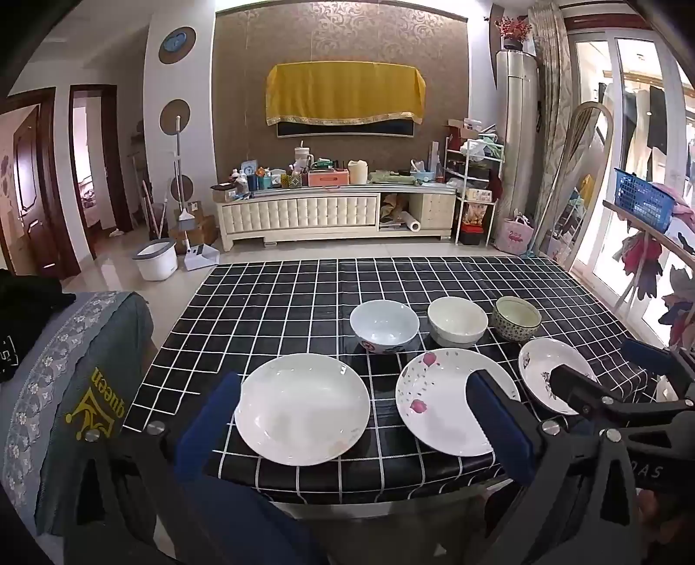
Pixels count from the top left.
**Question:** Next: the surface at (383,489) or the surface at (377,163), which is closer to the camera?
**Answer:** The surface at (383,489).

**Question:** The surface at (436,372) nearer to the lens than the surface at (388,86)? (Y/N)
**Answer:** Y.

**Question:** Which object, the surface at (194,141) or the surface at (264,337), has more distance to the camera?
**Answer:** The surface at (194,141).

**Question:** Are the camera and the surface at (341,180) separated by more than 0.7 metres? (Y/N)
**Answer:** Y.

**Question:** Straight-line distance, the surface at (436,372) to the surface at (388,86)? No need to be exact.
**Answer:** 2.0 metres.

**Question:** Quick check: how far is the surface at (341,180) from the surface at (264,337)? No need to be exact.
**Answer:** 1.5 metres.

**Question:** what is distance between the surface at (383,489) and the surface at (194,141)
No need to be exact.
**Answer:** 2.4 metres.

